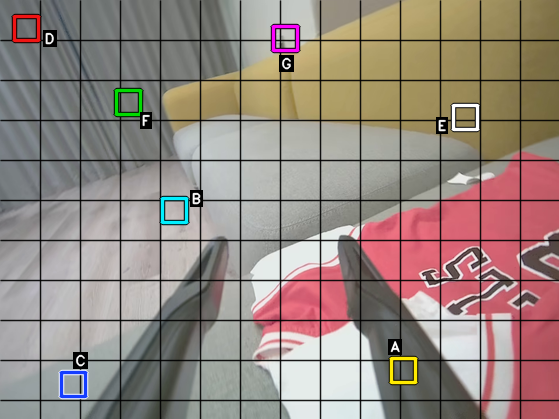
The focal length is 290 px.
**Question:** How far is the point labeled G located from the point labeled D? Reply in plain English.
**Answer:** Around 2.488 meters, point to point.

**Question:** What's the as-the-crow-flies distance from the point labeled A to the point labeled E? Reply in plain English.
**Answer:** I'd say 0.760 meters.

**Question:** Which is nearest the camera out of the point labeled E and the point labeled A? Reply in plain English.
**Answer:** The point labeled A, by the look of it.

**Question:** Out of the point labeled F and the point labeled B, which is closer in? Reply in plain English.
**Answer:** The point labeled B is the nearer one.

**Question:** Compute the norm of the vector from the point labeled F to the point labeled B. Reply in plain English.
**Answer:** That's roughly 2.048 meters.

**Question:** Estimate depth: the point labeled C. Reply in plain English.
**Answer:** I'd say 0.229 meters.

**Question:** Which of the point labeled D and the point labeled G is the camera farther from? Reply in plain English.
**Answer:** The point labeled D is more distant.

